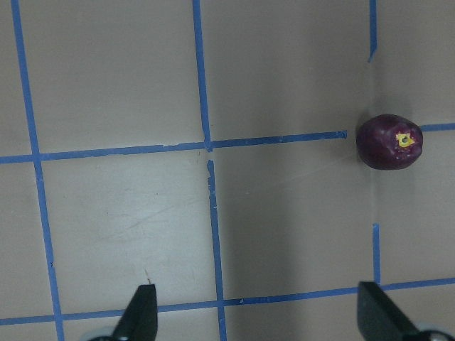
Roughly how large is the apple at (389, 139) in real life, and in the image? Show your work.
Actual span: about 7.1 cm
Edge pixels: (389, 114), (389, 170)
Span in the image = 170 - 114 = 56 px
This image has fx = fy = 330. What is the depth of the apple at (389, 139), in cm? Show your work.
Depth = focal length * actual span / span in the image = 330 * 7.1 / 56 = 41.8 cm
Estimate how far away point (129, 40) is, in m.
0.45
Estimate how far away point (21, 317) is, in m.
0.48
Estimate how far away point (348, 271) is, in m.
0.50
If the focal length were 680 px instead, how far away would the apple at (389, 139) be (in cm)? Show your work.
Depth = focal length * actual span / span in the image = 680 * 7.1 / 56 = 86.2 cm
